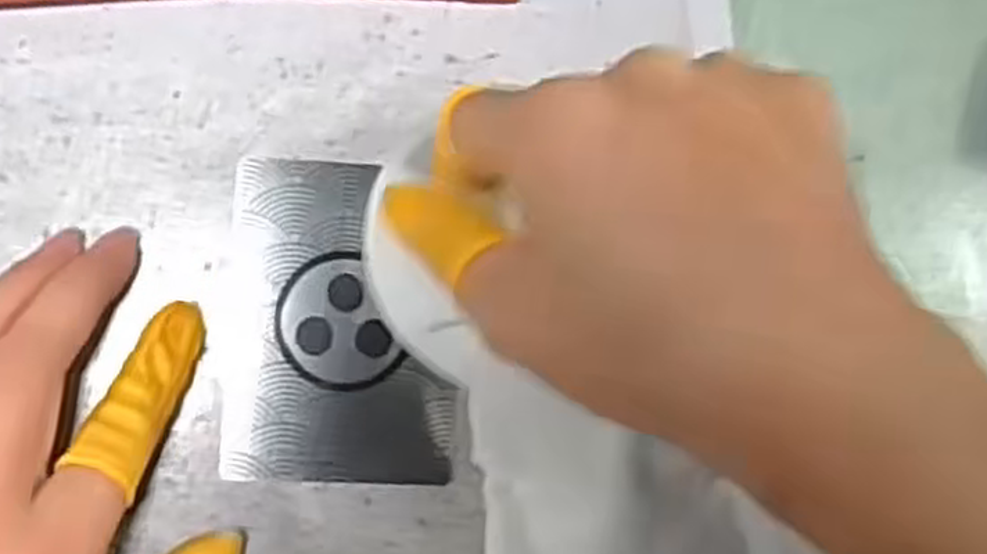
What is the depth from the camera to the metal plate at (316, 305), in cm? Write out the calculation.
Edge pixels: (335, 161), (335, 483)
Physical size parallel to the image plane ~ 8.8 cm
Size in the image = 483 - 161 = 322 px
Focal length ~ 1070 px
Depth = focal length * physical size / size in the image = 1070 * 8.8 / 322 = 29.2 cm
